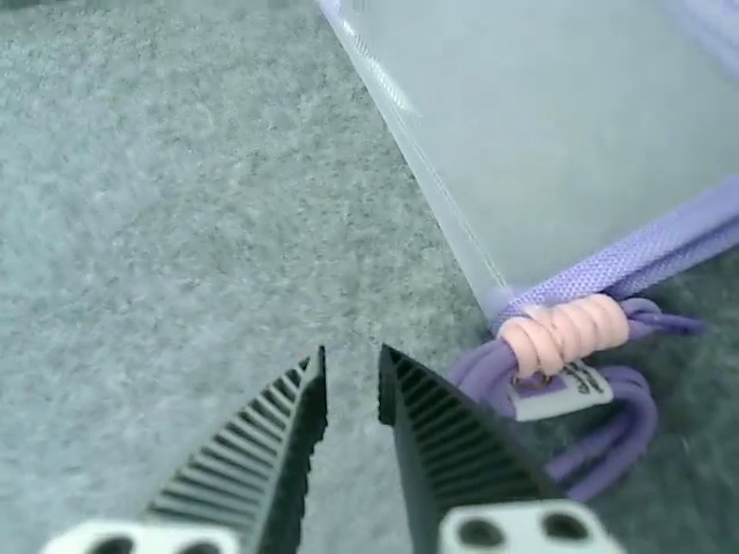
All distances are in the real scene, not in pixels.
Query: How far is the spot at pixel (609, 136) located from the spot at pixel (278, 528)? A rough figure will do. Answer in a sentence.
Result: It comes to 7 inches.
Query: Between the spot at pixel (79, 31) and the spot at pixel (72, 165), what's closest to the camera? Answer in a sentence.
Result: The spot at pixel (72, 165) is nearer.
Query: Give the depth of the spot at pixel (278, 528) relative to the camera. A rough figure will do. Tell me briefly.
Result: 3 inches or so.
